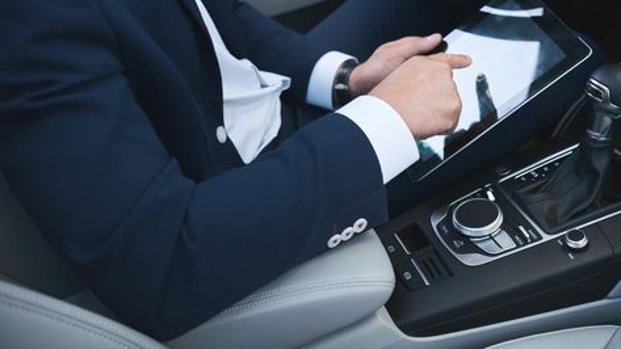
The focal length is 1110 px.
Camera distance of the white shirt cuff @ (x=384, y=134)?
104.9 cm

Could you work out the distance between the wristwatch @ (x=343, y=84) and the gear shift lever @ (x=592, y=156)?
31.7 cm

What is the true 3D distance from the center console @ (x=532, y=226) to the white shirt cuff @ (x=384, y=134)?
23.7 cm

